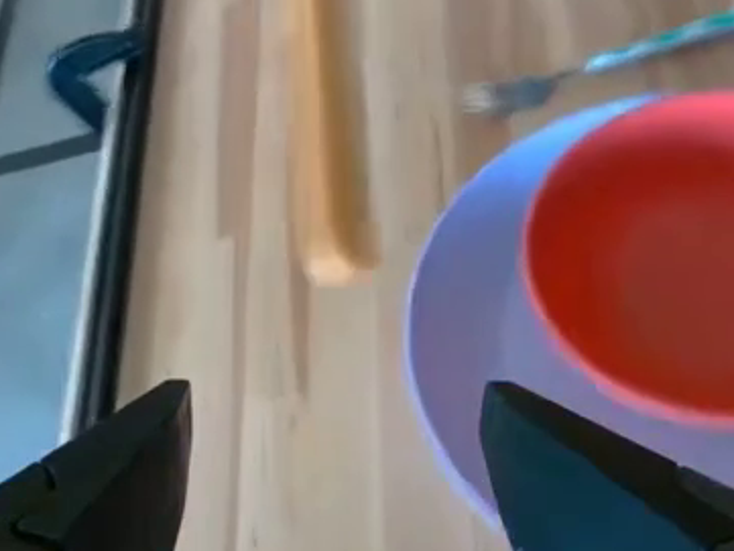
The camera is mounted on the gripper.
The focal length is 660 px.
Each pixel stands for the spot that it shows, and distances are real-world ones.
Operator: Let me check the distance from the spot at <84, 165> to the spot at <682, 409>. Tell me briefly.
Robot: 1819 mm
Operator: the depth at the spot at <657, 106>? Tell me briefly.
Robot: I'd estimate 321 mm.
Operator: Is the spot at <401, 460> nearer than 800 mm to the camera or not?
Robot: yes
